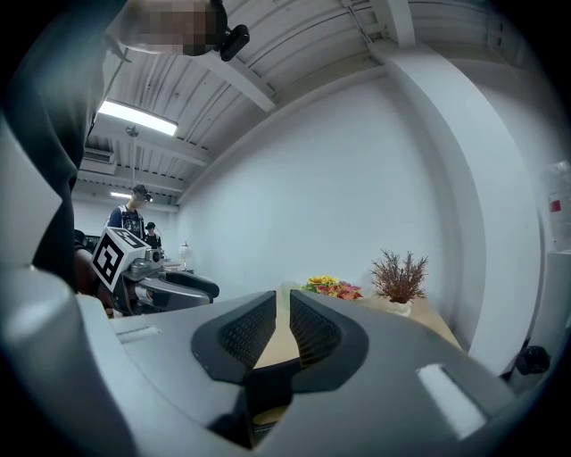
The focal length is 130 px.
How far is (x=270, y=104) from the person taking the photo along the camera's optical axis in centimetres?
127.0

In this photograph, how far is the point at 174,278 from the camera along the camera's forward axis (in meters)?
0.188

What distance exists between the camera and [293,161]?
1.246m

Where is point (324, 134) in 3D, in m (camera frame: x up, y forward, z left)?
(0.869, 1.102, -0.363)

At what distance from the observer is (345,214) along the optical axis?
3.104ft

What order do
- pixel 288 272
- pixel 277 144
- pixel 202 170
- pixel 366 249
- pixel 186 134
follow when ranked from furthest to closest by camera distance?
1. pixel 202 170
2. pixel 186 134
3. pixel 277 144
4. pixel 288 272
5. pixel 366 249

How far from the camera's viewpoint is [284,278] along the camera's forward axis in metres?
1.151

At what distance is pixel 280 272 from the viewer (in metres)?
1.180

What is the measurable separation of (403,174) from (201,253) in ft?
9.007

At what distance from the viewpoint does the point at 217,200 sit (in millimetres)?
1921

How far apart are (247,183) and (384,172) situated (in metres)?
1.417

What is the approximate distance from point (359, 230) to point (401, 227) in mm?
283

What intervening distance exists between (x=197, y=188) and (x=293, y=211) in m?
2.358

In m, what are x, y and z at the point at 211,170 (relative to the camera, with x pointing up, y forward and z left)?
(1.013, 2.175, 1.365)

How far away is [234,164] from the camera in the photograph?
1795 mm

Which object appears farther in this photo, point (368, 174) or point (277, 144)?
point (277, 144)

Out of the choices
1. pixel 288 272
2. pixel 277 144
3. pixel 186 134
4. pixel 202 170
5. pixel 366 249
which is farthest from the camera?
pixel 202 170

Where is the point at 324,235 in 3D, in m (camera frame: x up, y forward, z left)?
(-0.068, 1.013, -0.297)

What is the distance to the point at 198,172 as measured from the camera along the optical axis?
7.625 ft

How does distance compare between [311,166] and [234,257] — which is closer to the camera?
[311,166]

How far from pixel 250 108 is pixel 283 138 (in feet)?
2.654

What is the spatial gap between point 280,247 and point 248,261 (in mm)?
455

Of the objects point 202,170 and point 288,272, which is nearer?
point 288,272
